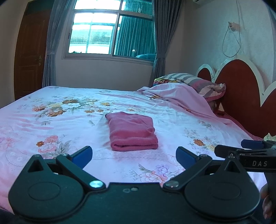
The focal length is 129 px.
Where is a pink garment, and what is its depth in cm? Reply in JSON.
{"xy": [132, 131], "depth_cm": 46.9}
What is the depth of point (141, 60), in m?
2.071
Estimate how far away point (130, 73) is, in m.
2.107
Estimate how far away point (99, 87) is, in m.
2.079
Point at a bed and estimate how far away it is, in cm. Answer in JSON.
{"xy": [51, 124], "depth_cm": 50.5}
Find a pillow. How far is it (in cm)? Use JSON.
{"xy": [193, 80], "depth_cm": 109.8}
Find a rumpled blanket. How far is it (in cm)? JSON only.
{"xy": [174, 96], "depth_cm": 102.4}
